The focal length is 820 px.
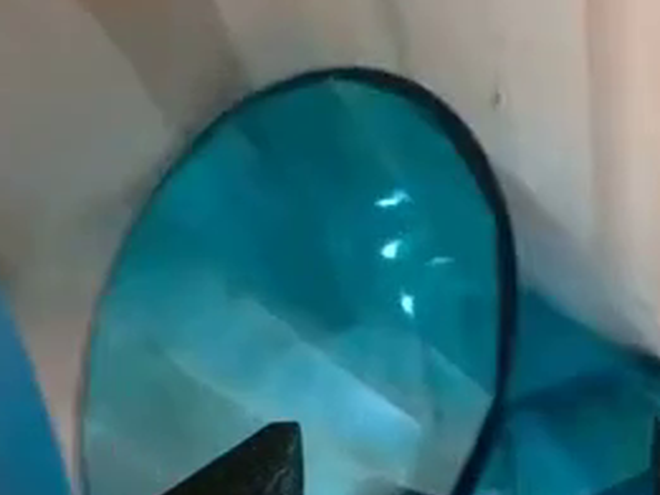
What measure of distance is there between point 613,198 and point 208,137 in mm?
98

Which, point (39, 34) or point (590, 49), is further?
point (590, 49)

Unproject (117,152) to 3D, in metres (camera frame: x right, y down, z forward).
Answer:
(-0.036, -0.016, 0.147)

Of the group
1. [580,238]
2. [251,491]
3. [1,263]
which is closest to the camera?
[251,491]

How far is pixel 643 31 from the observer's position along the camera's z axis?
16.1 cm

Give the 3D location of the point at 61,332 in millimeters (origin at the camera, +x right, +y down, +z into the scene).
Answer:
(-54, 17, 171)

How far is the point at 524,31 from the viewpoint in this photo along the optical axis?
154mm

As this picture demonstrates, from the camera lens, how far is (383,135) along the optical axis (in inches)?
6.08

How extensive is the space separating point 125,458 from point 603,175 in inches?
4.87

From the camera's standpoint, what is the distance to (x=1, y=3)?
12.6 centimetres

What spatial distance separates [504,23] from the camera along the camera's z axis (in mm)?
152

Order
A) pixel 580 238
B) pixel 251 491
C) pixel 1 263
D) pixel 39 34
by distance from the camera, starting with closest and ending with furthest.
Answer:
pixel 251 491 → pixel 39 34 → pixel 1 263 → pixel 580 238

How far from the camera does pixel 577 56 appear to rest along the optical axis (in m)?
0.16

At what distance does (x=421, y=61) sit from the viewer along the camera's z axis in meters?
0.15

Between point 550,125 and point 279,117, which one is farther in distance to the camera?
point 550,125

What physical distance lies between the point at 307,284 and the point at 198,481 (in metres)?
0.08

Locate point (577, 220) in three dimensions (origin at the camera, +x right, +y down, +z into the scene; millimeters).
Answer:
(59, -6, 193)

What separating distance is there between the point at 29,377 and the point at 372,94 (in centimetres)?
7.6

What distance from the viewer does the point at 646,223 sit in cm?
20.1

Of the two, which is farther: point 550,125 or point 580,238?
point 580,238

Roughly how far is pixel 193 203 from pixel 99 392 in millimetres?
50

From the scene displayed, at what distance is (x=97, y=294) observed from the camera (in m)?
0.17

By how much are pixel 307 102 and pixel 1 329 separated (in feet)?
0.21
